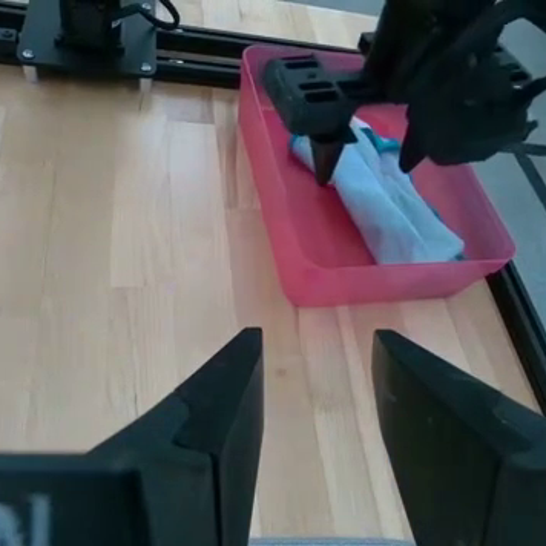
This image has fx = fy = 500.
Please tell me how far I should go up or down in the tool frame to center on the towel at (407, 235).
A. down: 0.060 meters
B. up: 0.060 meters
A. down: 0.060 meters
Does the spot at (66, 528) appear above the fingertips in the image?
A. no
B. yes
A. no
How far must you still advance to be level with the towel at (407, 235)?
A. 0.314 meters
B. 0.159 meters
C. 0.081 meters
A. 0.314 meters
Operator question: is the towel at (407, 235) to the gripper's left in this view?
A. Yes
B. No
B. No
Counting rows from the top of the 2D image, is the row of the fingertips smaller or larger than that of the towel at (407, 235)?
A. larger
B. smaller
A. larger
